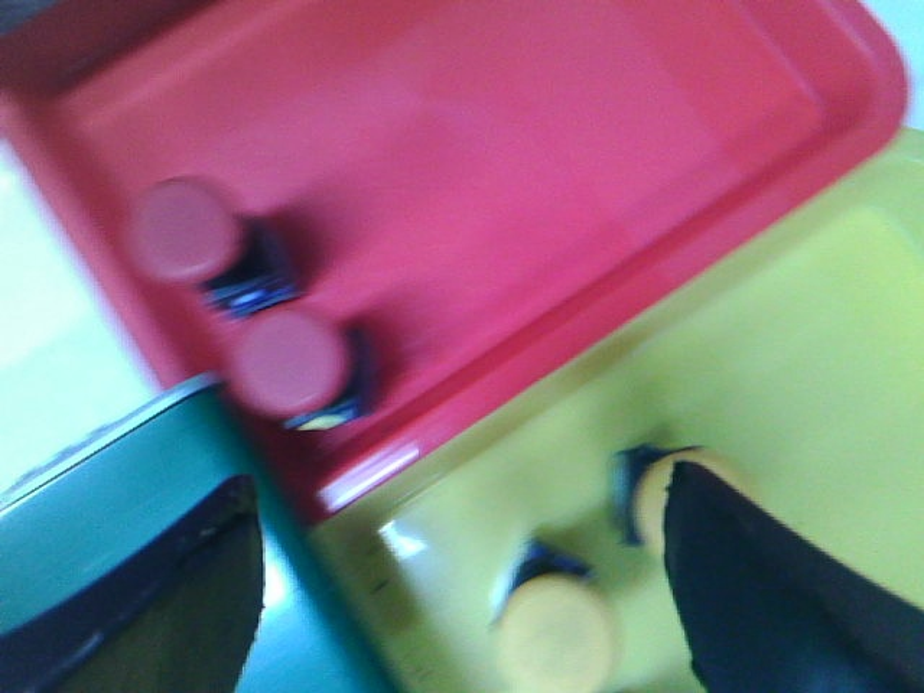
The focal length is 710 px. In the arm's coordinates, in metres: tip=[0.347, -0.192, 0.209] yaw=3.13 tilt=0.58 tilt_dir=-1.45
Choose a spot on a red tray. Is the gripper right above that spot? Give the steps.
Red tray: at (488, 179)
Spot straight below the gripper: (512, 501)
Offset right in the image: about -0.005 m
Offset up in the image: about 0.143 m
Image right, in the arm's axes = (cos(yaw), sin(yaw)) = (cos(3.13), sin(3.13)) = (-1.000, 0.012)
Image up, in the arm's axes = (-sin(yaw), cos(yaw)) = (-0.012, -1.000)
Move = offset right * image right + offset up * image up = -0.005 * (-1.000, 0.012) + 0.143 * (-0.012, -1.000) = (0.003, -0.143) m
New position = tip + move = (0.347, -0.192) + (0.003, -0.143) = (0.350, -0.335) m
Distance to move = sqrt(0.003^2 + (-0.143)^2) = 0.143 m
Lined up (within 0.02 m)? 0.143 >= 0.02, so no
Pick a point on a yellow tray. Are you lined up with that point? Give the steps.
Yellow tray: at (781, 361)
Spot straight below the gripper: (512, 501)
Offset right in the image: about 0.117 m
Offset up in the image: about 0.056 m
Image right, in the arm's axes = (cos(yaw), sin(yaw)) = (cos(3.13), sin(3.13)) = (-1.000, 0.012)
Image up, in the arm's axes = (-sin(yaw), cos(yaw)) = (-0.012, -1.000)
Move = offset right * image right + offset up * image up = 0.117 * (-1.000, 0.012) + 0.056 * (-0.012, -1.000) = (-0.118, -0.055) m
New position = tip + move = (0.347, -0.192) + (-0.118, -0.055) = (0.229, -0.247) m
Distance to move = sqrt((-0.118)^2 + (-0.055)^2) = 0.130 m
Lined up (within 0.02 m)? 0.130 >= 0.02, so no
